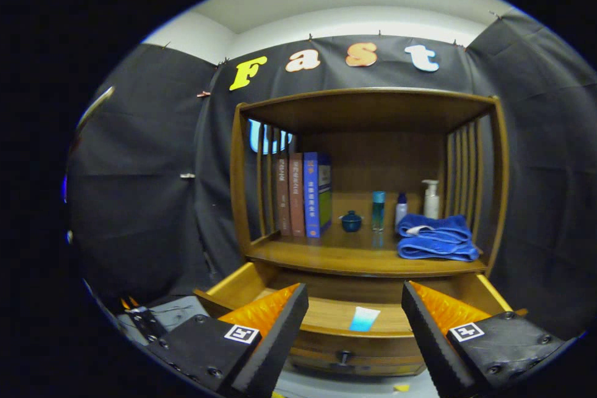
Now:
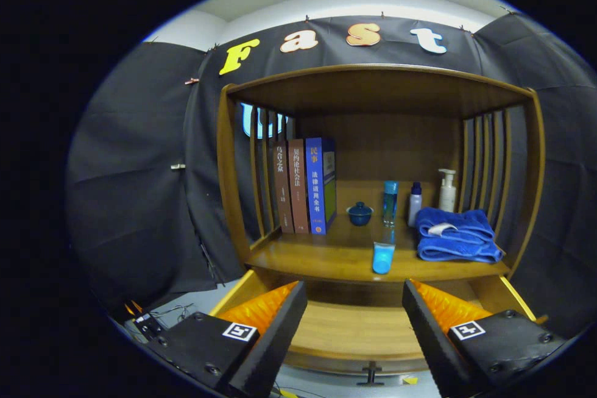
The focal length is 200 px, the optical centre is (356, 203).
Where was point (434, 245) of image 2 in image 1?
[411, 243]
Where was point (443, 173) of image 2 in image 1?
[426, 183]
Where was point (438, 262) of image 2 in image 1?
[416, 260]
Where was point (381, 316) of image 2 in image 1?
[367, 310]
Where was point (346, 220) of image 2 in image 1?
[339, 227]
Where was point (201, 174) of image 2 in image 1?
[209, 184]
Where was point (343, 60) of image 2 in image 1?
[342, 80]
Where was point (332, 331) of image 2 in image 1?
[317, 320]
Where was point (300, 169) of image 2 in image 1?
[298, 179]
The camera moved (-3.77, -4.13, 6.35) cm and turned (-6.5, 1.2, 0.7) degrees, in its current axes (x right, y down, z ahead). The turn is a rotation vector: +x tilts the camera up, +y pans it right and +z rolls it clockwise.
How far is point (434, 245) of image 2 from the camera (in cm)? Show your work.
In image 1: (411, 243)
Lens distortion: too large to triangulate
Depth by eye ≈ 35.0 cm
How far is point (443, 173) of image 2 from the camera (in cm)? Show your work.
In image 1: (426, 183)
Lens distortion: too large to triangulate
Depth by eye ≈ 50.8 cm
